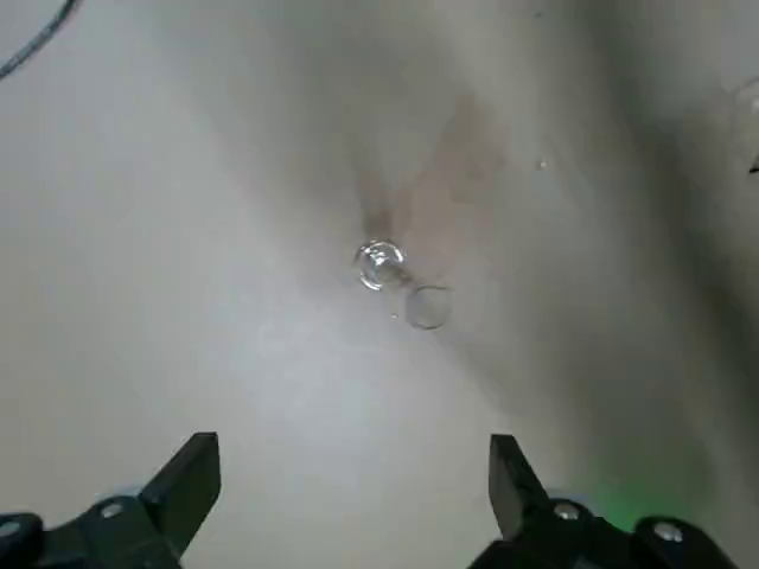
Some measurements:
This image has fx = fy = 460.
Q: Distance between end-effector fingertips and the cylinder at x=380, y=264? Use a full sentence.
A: Right now, the cylinder at x=380, y=264 is 0.391 m from the gripper tips.
